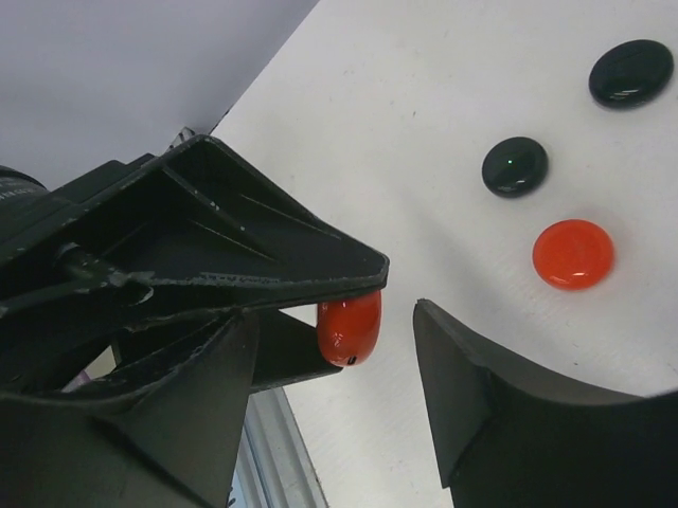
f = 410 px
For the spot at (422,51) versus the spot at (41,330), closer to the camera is the spot at (41,330).
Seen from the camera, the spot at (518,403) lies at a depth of 6.2 centimetres.
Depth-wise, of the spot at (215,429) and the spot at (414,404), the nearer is the spot at (215,429).
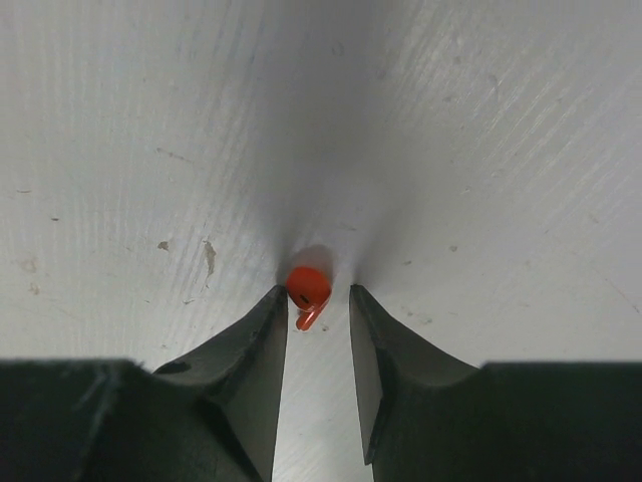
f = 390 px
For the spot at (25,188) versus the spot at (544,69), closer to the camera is the spot at (544,69).
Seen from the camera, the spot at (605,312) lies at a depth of 15.9 centimetres.
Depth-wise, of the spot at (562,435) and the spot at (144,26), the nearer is the spot at (562,435).
